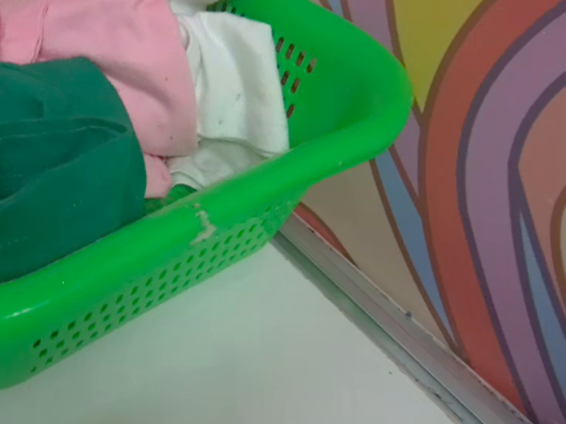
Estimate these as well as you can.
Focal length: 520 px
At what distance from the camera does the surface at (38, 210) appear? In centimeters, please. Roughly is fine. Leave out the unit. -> 16
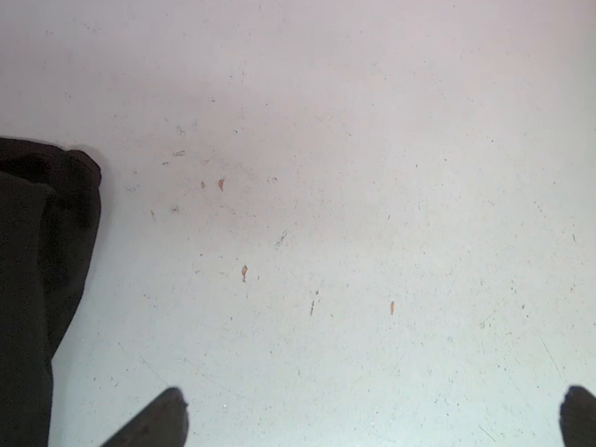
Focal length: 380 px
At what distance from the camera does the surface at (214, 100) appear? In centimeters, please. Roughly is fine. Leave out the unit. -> 31
